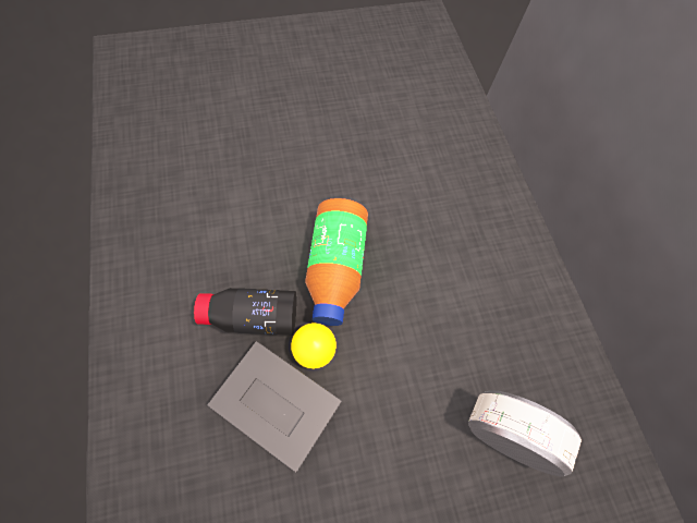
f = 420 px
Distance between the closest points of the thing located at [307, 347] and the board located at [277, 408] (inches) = 0.2
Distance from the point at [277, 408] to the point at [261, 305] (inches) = 3.8
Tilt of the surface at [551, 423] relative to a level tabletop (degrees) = 4
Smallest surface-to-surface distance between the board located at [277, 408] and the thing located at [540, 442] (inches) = 4.5
